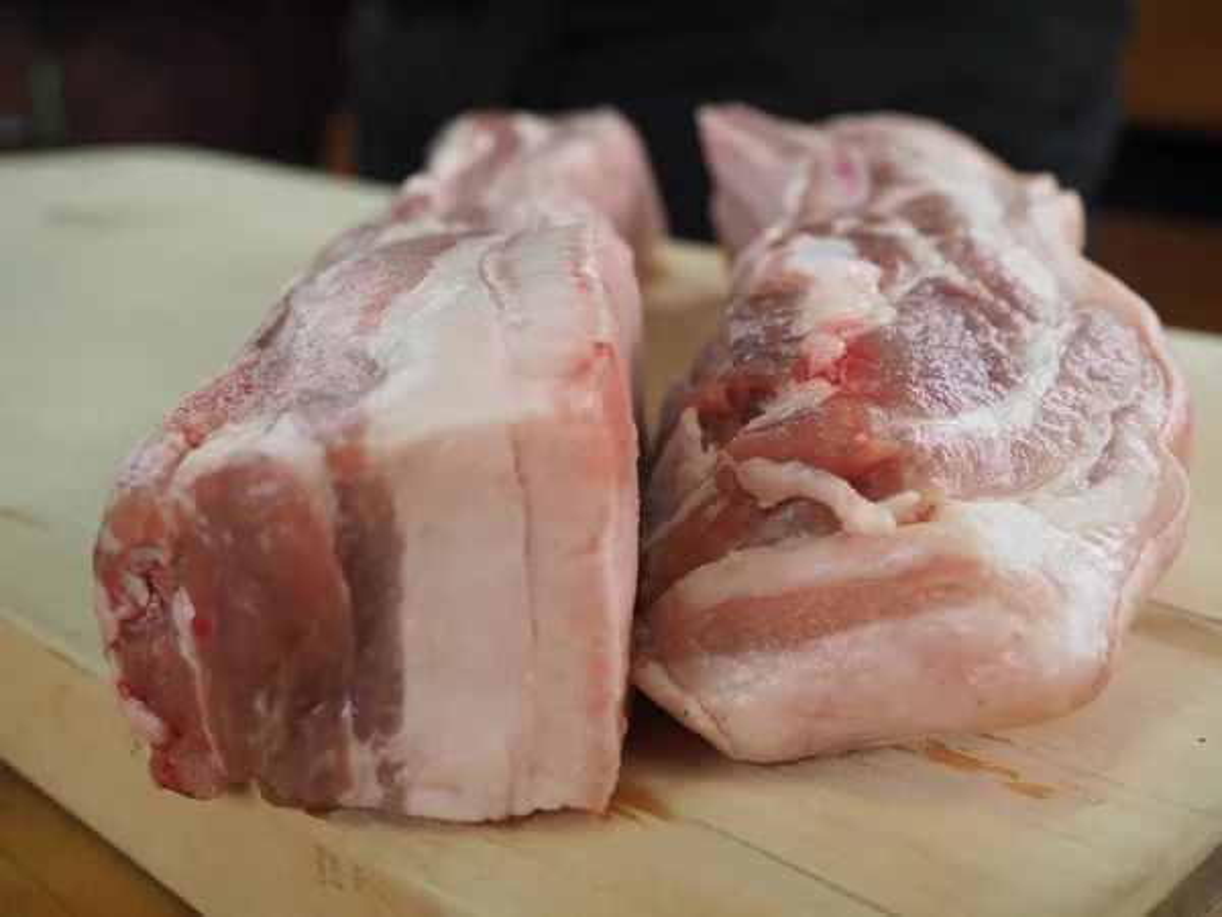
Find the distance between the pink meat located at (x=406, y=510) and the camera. 408 millimeters.
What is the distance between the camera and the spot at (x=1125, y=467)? 460 millimeters.
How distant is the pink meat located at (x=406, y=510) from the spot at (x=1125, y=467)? 152 millimeters.
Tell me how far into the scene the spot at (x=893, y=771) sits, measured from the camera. 442 millimeters.
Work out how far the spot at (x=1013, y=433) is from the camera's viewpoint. 459 millimeters.
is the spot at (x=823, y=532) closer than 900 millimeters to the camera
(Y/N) Y.
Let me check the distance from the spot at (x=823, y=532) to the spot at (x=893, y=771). 50 millimeters.
